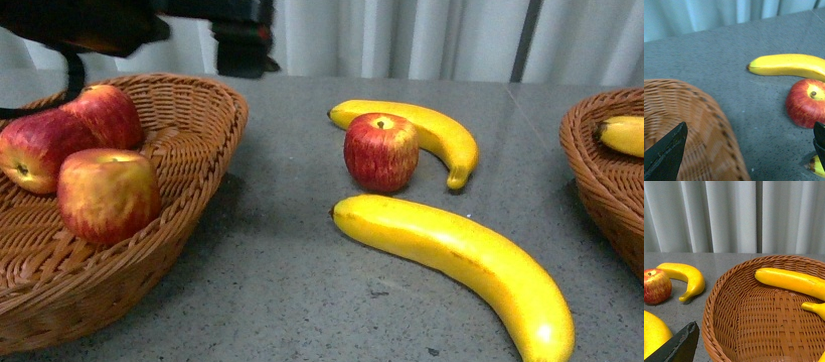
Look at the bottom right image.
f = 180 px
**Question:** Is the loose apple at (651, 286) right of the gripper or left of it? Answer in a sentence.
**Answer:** Aligning the TCP with the loose apple at (651, 286) requires a shift to the left.

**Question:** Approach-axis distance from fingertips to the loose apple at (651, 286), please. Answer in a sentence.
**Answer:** In the gripper's forward direction, the gap from the tips to the loose apple at (651, 286) measures 23.3 centimetres.

